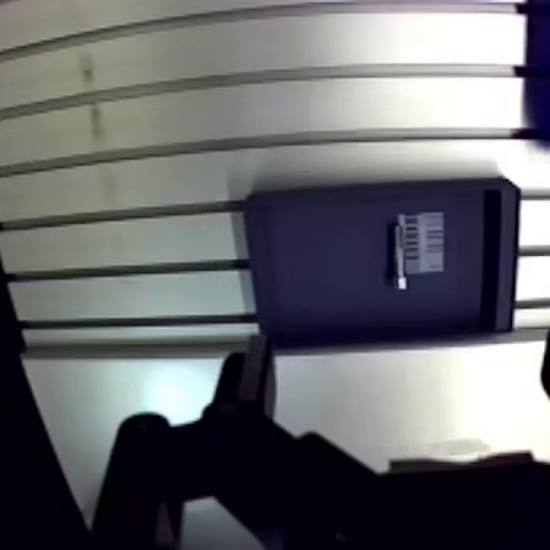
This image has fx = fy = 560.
If an object sitting exactly at the photo's centre swapped places with the white printed label at (423, 243), which way would that object move, right or left?
right
With the dark tray at (331, 302) in the right hand and the white printed label at (423, 243) in the left, each pinched across its width, which hand has the larger gap between its fingers, right arm or left arm?
right arm
To drag the white printed label at (423, 243) toward the middle of the image, which side of it do you hold, left or right?
left
If the dark tray at (331, 302) were laid flat and centered on top of the white printed label at (423, 243), would it overhang the edges?
yes
